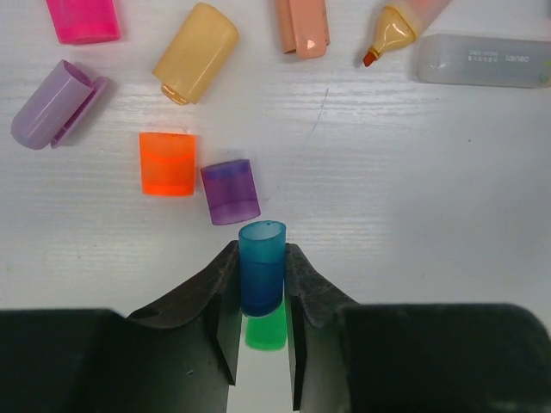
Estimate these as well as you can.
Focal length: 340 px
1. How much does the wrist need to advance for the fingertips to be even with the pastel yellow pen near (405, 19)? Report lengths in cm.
~9.1 centimetres
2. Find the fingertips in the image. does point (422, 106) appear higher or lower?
Higher
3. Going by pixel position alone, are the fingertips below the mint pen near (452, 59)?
Yes
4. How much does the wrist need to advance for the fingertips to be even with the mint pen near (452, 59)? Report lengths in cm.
~8.7 centimetres
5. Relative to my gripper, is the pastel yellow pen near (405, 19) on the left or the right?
Right
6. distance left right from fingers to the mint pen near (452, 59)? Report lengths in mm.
Right by 96 millimetres
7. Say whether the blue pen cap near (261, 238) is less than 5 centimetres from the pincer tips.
Yes
